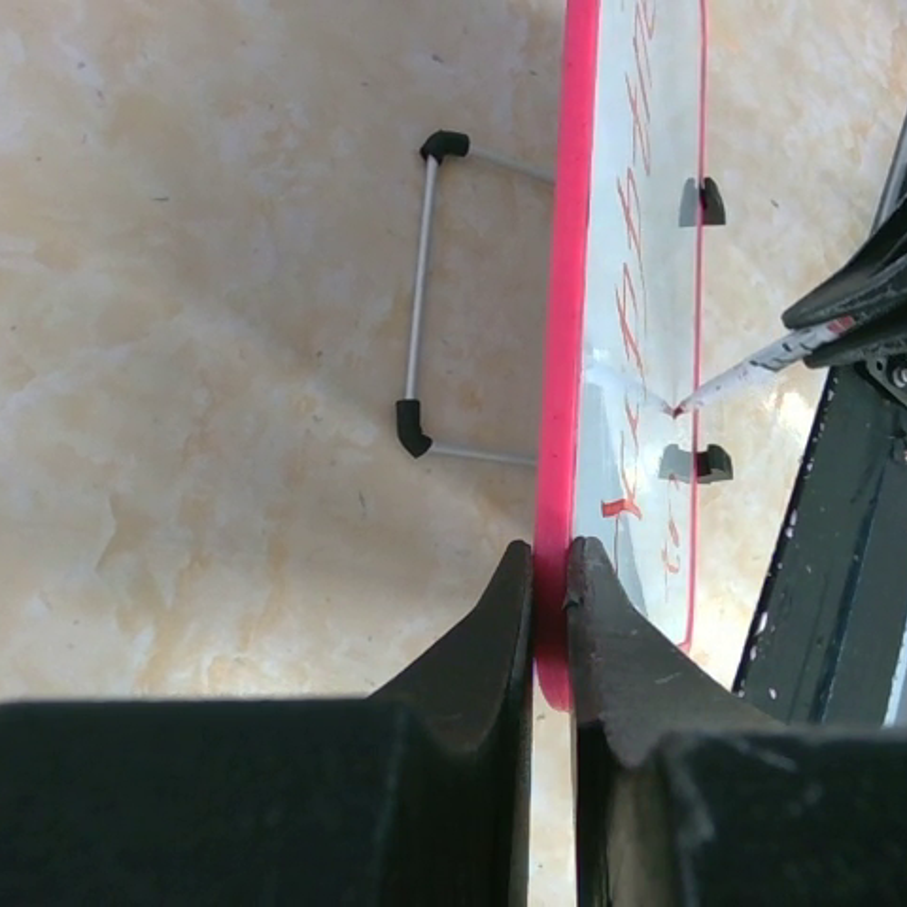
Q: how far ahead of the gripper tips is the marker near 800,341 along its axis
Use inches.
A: About 5.4 inches
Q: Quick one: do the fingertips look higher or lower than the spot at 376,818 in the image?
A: Higher
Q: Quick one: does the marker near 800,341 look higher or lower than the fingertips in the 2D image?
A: Higher
